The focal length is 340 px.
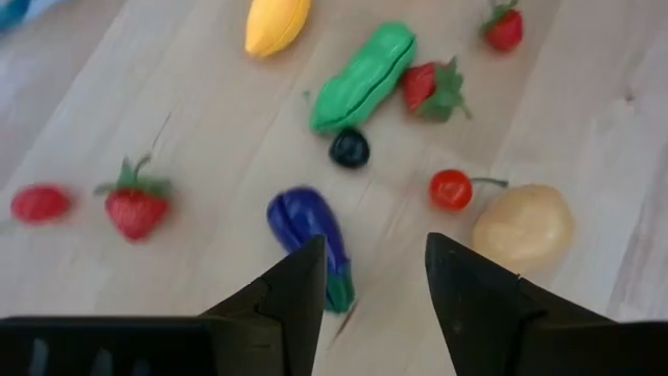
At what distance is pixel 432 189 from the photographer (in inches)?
7.81

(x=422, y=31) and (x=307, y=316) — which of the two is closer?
(x=307, y=316)

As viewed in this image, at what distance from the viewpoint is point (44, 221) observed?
0.672ft

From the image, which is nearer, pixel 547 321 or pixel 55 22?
pixel 547 321

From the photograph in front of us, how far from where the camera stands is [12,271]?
200 mm

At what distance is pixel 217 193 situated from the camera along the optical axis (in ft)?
0.69

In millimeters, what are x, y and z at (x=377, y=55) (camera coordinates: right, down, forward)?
(24, -81, 202)

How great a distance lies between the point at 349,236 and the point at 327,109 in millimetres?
78

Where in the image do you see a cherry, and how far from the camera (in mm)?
[450,188], 193 mm

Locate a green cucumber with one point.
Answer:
[363, 76]

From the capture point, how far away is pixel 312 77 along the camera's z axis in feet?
0.74

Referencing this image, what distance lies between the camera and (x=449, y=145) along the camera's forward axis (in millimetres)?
219

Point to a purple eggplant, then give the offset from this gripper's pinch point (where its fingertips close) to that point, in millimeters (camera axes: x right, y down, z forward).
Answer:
(306, 221), offset (-26, -3, 71)

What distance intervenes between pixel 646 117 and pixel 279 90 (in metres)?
0.25

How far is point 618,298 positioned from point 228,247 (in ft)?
0.79

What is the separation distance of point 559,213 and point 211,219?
0.20 metres

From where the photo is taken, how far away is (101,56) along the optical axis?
22.6 centimetres

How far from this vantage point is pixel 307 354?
7.8 centimetres

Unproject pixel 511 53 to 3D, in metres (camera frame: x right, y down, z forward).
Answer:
(0.120, -0.095, 0.230)
